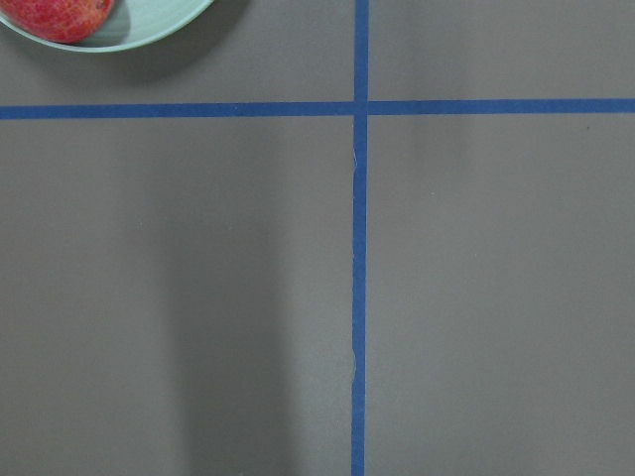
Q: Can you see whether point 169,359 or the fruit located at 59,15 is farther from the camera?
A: Point 169,359 is farther.
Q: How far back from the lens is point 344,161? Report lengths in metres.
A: 0.343 metres from the camera.
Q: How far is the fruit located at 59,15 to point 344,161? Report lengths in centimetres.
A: ~21.1 centimetres
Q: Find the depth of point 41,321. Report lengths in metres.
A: It's roughly 0.363 metres from the lens.
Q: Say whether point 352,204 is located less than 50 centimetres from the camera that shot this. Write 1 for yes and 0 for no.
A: 1
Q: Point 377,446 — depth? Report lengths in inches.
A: About 14.2 inches from the camera.
